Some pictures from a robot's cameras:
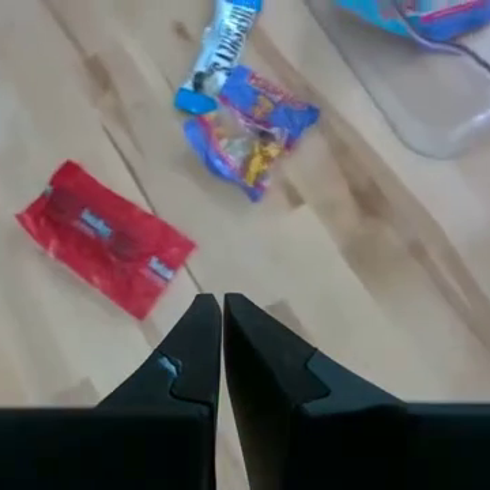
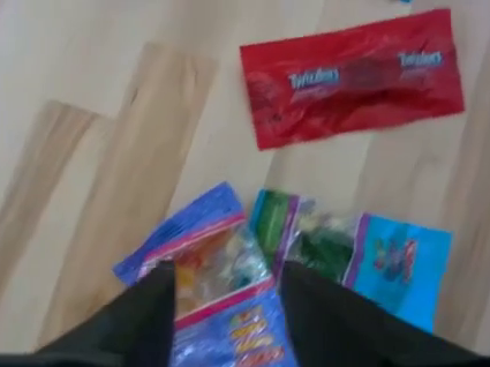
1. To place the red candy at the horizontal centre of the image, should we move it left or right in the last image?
left
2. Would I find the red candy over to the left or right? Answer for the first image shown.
left
